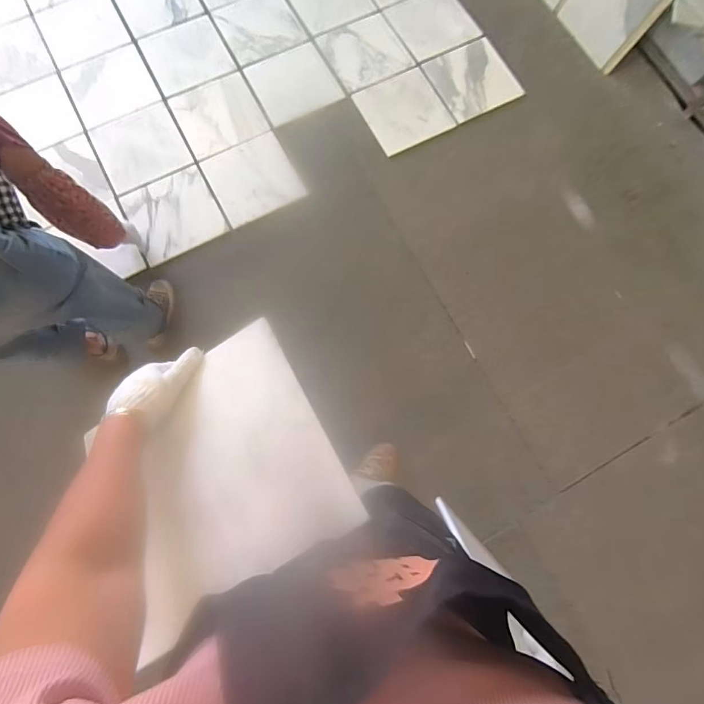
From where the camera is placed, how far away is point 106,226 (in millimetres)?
1043

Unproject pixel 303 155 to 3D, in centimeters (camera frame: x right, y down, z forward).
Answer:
(-17.6, -71.3, 145.9)

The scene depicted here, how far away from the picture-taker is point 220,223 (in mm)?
1389

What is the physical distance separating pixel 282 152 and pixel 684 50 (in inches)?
54.78

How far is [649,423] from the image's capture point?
4.964ft

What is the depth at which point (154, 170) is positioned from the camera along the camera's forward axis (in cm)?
138.7

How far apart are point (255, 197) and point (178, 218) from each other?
27.2 cm

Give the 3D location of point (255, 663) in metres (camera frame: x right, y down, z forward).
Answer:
(-0.048, 0.155, 0.202)

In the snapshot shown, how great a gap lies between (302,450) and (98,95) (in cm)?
162.3

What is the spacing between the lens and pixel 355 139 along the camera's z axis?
4.759 ft

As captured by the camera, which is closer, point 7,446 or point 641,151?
point 7,446

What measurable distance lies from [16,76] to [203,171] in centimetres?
71.1

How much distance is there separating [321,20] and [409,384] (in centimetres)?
148.1

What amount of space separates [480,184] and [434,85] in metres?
0.403

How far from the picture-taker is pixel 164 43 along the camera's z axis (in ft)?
4.803

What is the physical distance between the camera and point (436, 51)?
60.68 inches

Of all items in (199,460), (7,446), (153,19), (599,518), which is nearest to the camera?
(199,460)

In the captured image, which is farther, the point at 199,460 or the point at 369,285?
the point at 369,285

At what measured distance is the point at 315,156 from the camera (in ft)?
4.757

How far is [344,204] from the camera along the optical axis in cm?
142.3

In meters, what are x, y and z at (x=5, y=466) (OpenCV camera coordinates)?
(-1.144, 0.378, 1.325)

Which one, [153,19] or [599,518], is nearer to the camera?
[153,19]

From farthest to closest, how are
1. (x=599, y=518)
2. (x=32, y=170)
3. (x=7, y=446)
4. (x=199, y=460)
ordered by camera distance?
(x=599, y=518) → (x=7, y=446) → (x=32, y=170) → (x=199, y=460)
